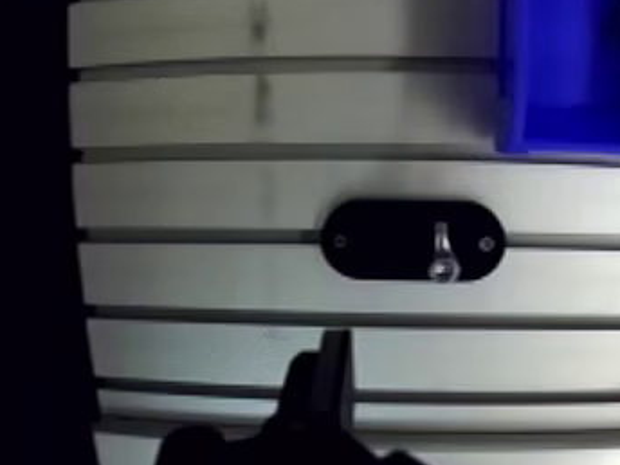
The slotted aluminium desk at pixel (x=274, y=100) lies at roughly 39 centimetres from the camera.
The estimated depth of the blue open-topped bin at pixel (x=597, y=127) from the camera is 35 centimetres.
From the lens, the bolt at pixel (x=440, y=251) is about 37 centimetres away.
